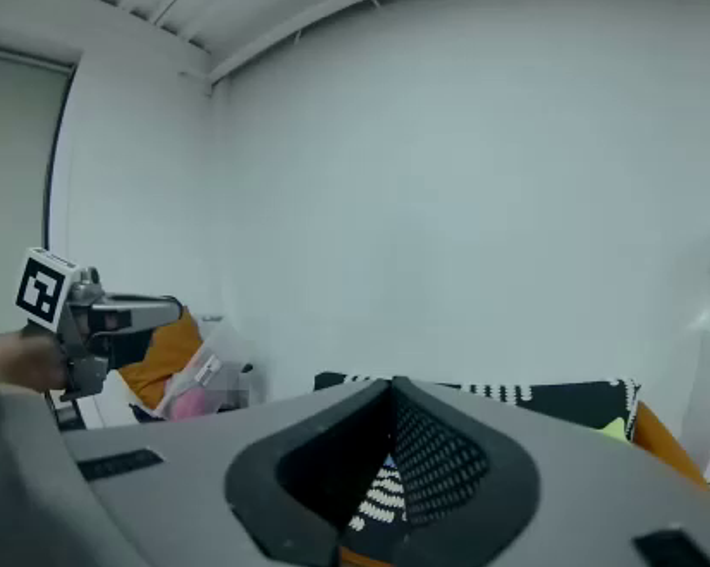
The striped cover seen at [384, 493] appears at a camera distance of 0.862 m.
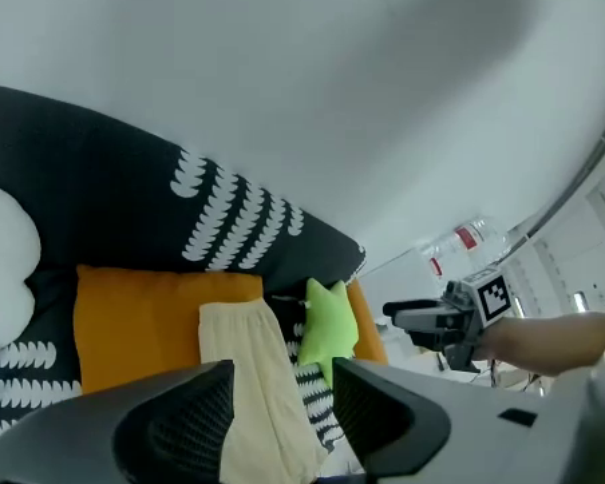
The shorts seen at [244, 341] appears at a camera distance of 0.311 m.
